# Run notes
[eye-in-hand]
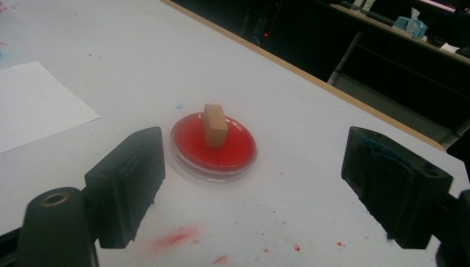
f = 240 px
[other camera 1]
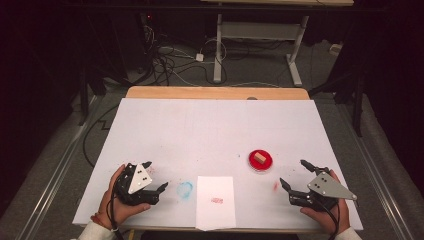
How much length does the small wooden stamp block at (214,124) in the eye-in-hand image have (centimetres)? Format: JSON {"value_cm": 3.9}
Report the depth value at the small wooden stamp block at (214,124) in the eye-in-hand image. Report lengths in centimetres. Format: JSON {"value_cm": 19.8}
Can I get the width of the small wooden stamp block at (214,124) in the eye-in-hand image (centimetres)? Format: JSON {"value_cm": 2.1}
